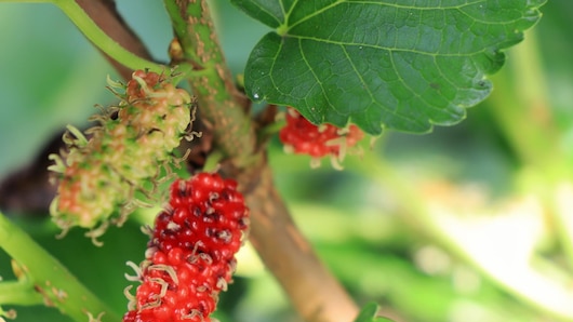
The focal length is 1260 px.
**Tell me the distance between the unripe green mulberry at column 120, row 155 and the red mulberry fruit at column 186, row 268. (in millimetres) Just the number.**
21

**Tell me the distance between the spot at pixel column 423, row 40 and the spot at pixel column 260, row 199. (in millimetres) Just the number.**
38

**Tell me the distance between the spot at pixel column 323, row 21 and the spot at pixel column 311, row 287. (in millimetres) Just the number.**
51

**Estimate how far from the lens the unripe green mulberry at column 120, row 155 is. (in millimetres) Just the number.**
168

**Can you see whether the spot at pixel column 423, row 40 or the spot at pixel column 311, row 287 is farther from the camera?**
spot at pixel column 311, row 287

